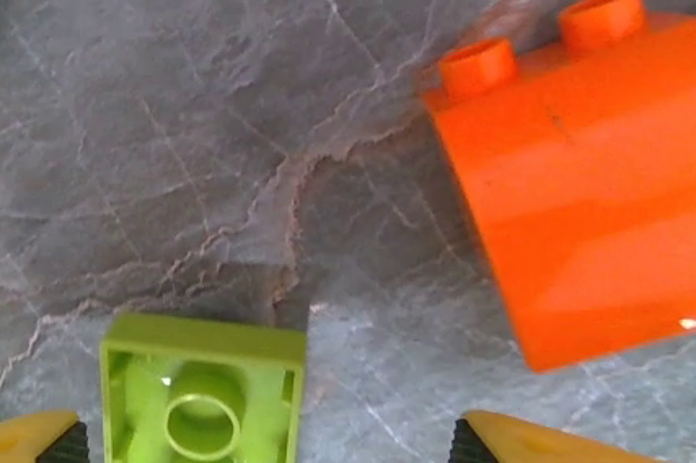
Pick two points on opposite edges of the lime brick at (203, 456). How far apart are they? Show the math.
Actual span: about 3.2 cm
Edges: (106, 456), (295, 456)
Span in the image = 295 - 106 = 189 px
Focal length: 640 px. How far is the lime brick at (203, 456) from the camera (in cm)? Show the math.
Depth = focal length * actual span / span in the image = 640 * 3.2 / 189 = 10.8 cm
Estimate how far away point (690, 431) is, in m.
0.107
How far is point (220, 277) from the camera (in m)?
0.107
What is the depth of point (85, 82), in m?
0.098
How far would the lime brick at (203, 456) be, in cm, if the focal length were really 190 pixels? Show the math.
Depth = focal length * actual span / span in the image = 190 * 3.2 / 189 = 3.2 cm
